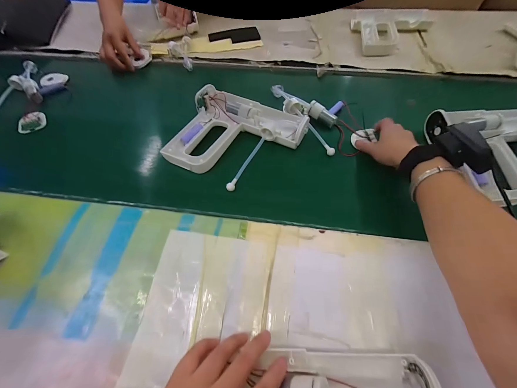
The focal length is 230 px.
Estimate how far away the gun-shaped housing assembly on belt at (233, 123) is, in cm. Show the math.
Opposite edges: (194, 97), (306, 133)
Actual span ≈ 20.7 cm
Span in pixels = sqrt((306 - 194)^2 + (133 - 97)^2) = 118 px
Depth = focal length * actual span / span in pixels = 230 * 20.7 / 118 = 40.3 cm
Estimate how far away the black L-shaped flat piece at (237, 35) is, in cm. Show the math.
Opposite edges: (208, 39), (259, 32)
Actual span ≈ 14.3 cm
Span in pixels = sqrt((259 - 208)^2 + (39 - 32)^2) = 51 px
Depth = focal length * actual span / span in pixels = 230 * 14.3 / 51 = 64.5 cm
